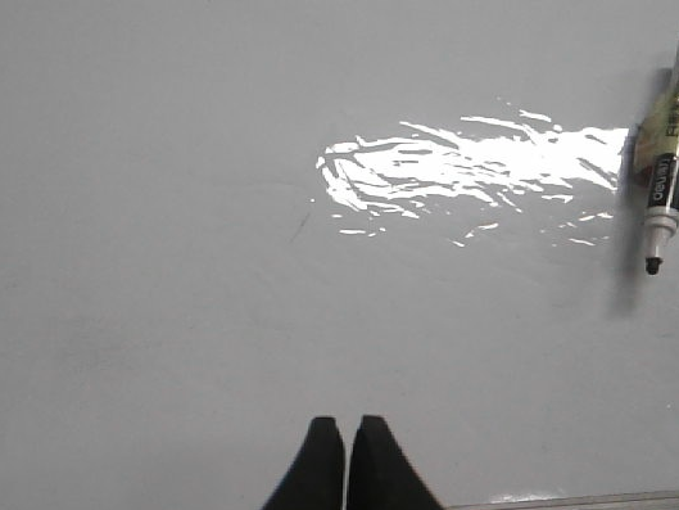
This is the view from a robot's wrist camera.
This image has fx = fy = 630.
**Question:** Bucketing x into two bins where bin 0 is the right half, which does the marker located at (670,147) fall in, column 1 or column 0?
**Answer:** Column 0

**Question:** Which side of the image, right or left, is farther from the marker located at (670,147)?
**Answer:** Left

